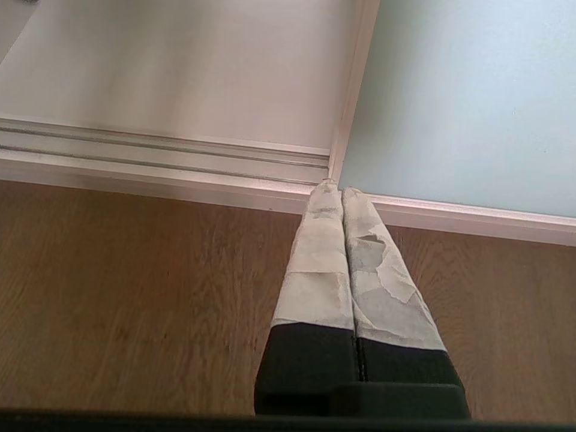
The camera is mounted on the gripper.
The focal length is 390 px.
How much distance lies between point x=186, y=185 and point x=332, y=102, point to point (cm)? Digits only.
34.1

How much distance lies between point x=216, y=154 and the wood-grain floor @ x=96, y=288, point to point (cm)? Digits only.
32.8

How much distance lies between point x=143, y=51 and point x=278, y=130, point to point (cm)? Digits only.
35.9

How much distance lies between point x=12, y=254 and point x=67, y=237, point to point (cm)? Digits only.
9.9

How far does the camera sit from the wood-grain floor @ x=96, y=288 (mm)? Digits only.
704

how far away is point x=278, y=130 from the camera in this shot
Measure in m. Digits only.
0.771

